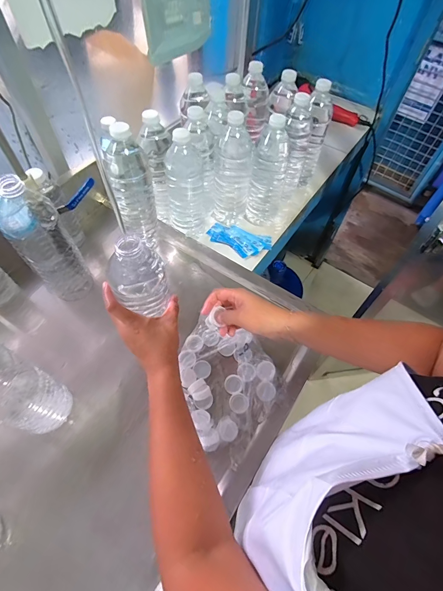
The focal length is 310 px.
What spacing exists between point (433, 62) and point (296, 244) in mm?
1092

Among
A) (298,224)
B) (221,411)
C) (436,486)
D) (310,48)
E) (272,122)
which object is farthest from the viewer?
(310,48)

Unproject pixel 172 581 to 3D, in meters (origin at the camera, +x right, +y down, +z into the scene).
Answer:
(-0.042, 0.247, 0.266)

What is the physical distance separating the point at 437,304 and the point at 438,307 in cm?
1.2

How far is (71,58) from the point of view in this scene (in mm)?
572

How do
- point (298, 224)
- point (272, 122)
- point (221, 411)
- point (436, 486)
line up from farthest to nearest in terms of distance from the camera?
point (298, 224)
point (272, 122)
point (221, 411)
point (436, 486)

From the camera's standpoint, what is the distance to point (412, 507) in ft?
0.615

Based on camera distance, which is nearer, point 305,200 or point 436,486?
point 436,486

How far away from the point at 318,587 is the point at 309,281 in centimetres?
166.4

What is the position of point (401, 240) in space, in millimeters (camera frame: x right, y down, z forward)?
(1127, -343, 1925)

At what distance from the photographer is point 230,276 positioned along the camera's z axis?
2.117ft

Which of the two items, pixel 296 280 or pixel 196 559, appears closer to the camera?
pixel 196 559

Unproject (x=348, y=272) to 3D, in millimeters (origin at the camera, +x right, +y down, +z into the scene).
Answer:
(754, -138, 1824)

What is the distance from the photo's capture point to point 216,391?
51.6 centimetres

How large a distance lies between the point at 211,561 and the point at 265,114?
859 millimetres

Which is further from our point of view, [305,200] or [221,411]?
[305,200]

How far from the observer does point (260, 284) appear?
0.632 m

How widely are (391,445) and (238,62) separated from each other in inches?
47.06

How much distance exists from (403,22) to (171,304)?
1084mm

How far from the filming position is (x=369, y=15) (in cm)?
89.8

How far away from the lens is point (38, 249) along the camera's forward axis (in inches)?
21.67

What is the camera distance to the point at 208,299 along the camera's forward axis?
47.7 cm

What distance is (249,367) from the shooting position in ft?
1.743
